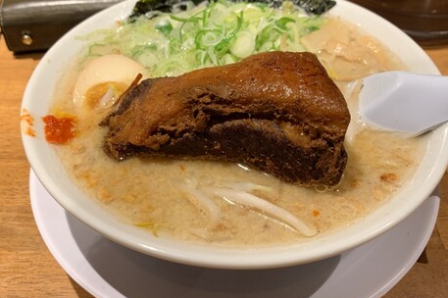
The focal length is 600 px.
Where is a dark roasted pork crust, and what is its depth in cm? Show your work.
Pixel: (239, 119)
Edges: (108, 117), (349, 119)
Apparent span = sqrt((349 - 108)^2 + (119 - 117)^2) = 241 px
Real span: about 11.2 cm
Depth = focal length * real span / apparent span = 600 * 11.2 / 241 = 27.9 cm
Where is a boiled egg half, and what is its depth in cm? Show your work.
Pixel: (105, 81)
Edges: (74, 103), (135, 61)
Apparent span = sqrt((135 - 74)^2 + (103 - 61)^2) = 74 px
Real span: about 4.2 cm
Depth = focal length * real span / apparent span = 600 * 4.2 / 74 = 34.1 cm
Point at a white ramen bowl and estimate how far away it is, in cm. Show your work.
Pixel: (214, 253)
Edges: (25, 150), (440, 173)
Apparent span = sqrt((440 - 25)^2 + (173 - 150)^2) = 416 px
Real span: about 18.7 cm
Depth = focal length * real span / apparent span = 600 * 18.7 / 416 = 27.0 cm
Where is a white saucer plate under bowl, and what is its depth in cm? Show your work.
Pixel: (230, 288)
Edges: (63, 268), (392, 285)
Apparent span = sqrt((392 - 63)^2 + (285 - 268)^2) = 329 px
Real span: about 15.8 cm
Depth = focal length * real span / apparent span = 600 * 15.8 / 329 = 28.8 cm
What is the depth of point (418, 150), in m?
0.29
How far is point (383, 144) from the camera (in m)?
0.30
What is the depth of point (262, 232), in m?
0.26
